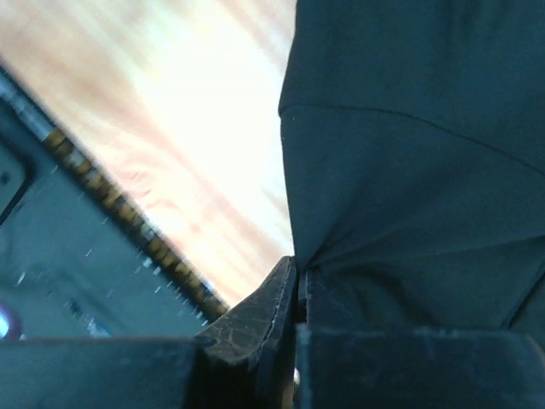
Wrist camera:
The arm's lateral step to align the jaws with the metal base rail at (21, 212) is 181mm left.
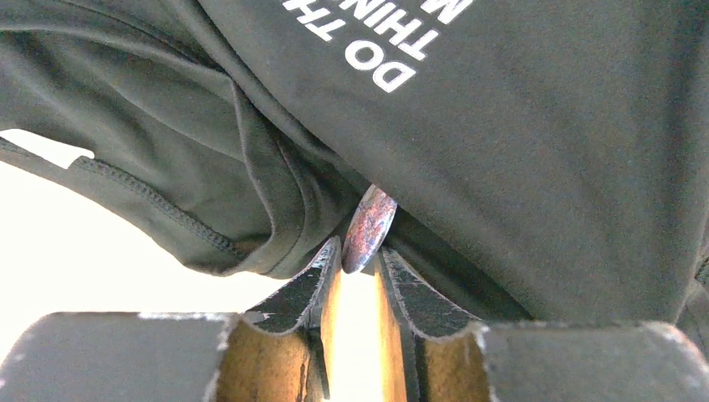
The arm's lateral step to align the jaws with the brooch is 4mm right.
